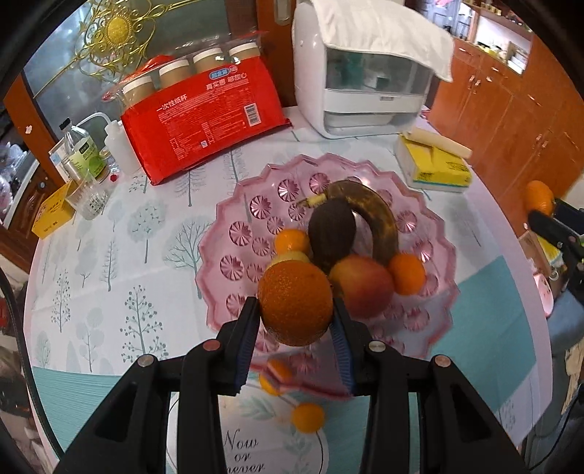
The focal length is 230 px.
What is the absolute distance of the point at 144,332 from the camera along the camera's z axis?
0.24 meters

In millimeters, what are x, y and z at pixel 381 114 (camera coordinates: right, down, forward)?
(181, -265, 364)

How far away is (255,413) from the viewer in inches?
7.71

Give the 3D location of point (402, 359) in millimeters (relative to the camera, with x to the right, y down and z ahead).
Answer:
(41, 41, 67)

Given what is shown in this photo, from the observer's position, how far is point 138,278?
27.4 cm

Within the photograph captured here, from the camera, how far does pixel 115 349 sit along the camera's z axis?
22.2 centimetres

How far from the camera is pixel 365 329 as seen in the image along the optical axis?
0.290 feet

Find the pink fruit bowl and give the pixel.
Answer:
[233,215]

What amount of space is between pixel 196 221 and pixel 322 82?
297 mm

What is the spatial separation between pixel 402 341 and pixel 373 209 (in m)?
0.15

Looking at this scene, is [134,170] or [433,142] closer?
[433,142]

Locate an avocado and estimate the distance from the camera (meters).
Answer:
(332, 233), 0.243 meters

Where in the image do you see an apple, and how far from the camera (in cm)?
(361,288), 20.0 cm

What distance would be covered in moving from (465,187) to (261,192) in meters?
0.38

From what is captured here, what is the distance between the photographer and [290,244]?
24.4 centimetres

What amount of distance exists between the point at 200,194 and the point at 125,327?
242 mm

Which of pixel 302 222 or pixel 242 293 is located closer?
pixel 242 293

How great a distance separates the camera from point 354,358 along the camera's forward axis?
0.07 metres

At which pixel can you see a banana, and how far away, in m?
[368, 208], 0.252 m

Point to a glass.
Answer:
(88, 196)

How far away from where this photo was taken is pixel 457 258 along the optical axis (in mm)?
275

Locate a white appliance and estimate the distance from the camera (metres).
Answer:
[365,69], 0.277 metres

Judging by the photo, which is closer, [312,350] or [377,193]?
[312,350]
